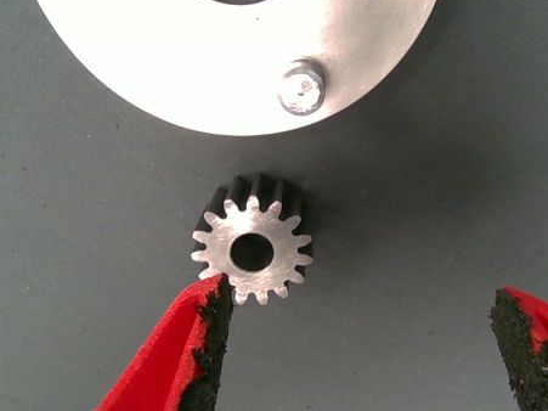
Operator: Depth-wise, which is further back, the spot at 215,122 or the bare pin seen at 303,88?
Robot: the spot at 215,122
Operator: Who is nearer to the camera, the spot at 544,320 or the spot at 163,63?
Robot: the spot at 544,320
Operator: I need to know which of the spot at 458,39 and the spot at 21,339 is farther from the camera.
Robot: the spot at 21,339
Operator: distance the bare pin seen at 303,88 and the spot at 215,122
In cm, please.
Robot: ~4.3 centimeters
